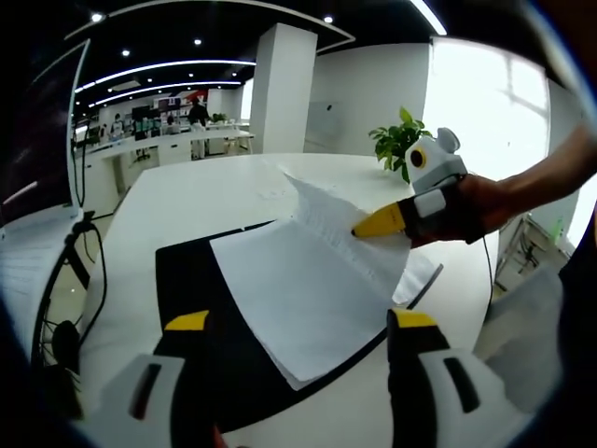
* **camera-to-blank sheet at [290, 290] distance:** 27 centimeters
* **the spot at [208, 133] distance from lens:** 227 centimeters
* **camera distance the spot at [219, 111] minus the spot at [306, 148]:** 212 centimeters
* **depth to the spot at [452, 279]:** 30 centimeters
* **proximity winner the spot at [275, 115] vs the spot at [294, 238]:** the spot at [294, 238]
* **the spot at [351, 105] depth (from camera):** 271 centimeters
